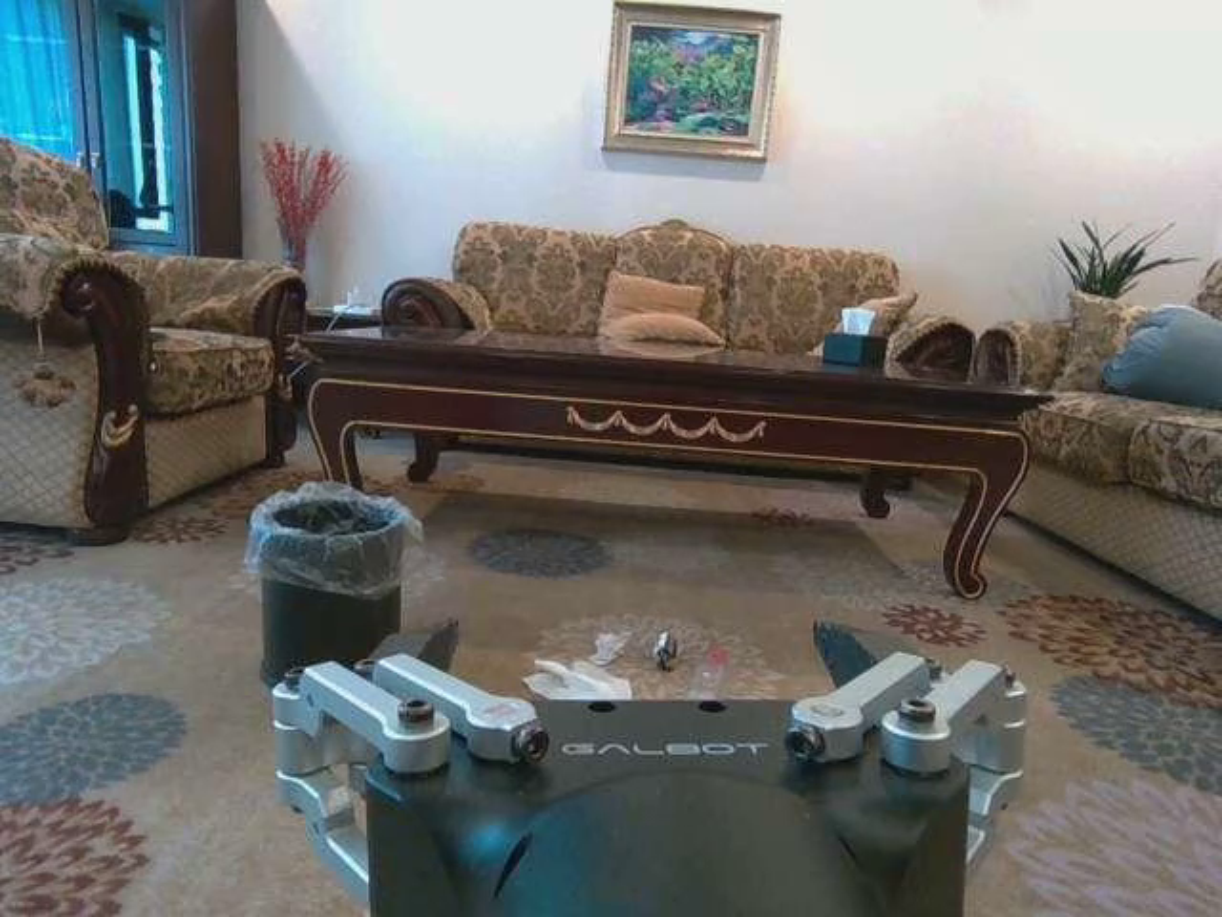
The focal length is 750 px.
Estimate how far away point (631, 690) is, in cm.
124.8
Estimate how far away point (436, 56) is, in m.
3.589
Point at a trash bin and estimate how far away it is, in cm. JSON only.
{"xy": [325, 549], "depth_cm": 110.1}
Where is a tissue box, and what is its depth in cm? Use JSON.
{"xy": [842, 348], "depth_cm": 201.8}
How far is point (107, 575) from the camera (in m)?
1.552
